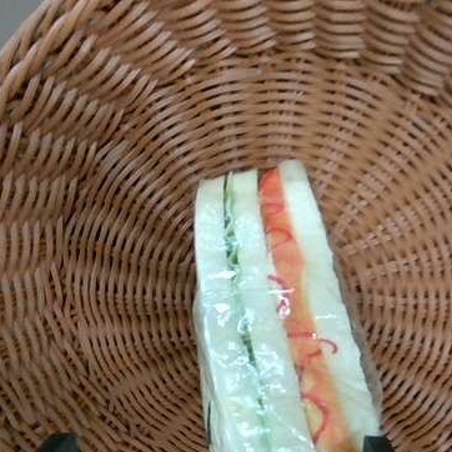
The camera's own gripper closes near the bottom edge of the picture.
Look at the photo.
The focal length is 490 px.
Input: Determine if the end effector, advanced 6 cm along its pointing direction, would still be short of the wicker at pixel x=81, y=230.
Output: yes
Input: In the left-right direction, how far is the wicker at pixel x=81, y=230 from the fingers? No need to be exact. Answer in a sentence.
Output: Taken left-right from the claw, the wicker at pixel x=81, y=230 is located 8 cm left.
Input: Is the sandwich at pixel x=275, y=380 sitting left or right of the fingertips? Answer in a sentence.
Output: Aligning the TCP with the sandwich at pixel x=275, y=380 requires a shift to the right.
